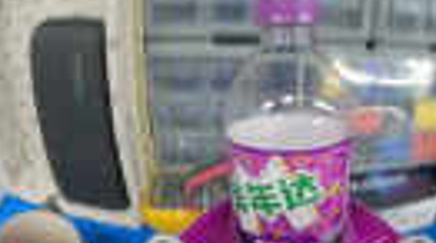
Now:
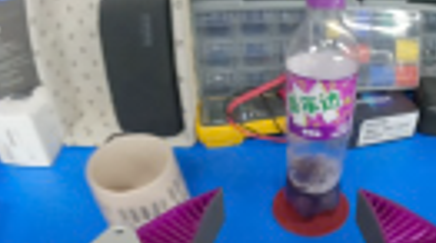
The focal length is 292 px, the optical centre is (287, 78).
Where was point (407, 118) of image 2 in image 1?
[428, 204]
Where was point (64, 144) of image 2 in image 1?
[8, 193]
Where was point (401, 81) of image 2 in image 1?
[419, 155]
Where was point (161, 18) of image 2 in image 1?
[94, 60]
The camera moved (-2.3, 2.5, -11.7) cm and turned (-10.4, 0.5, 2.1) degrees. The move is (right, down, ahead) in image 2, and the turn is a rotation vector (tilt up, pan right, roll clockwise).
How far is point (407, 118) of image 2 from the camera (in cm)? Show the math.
In image 1: (428, 204)
Lens distortion: too large to triangulate
Depth by eye ~ 41.5 cm
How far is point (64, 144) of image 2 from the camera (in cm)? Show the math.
In image 1: (8, 193)
Lens distortion: too large to triangulate
Depth by eye ~ 37.6 cm
